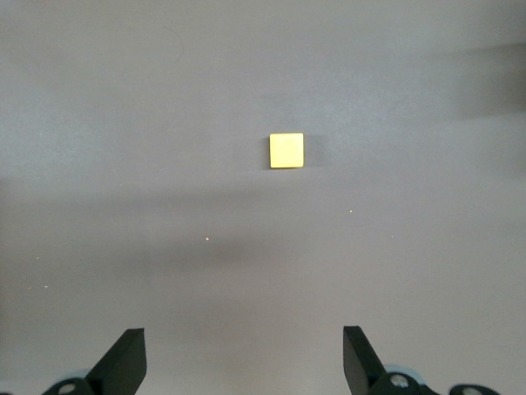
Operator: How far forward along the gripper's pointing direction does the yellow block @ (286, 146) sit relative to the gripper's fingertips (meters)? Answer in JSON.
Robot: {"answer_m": 0.350}
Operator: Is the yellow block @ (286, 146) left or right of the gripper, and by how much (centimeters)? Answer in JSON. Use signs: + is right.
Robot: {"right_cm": 4.4}
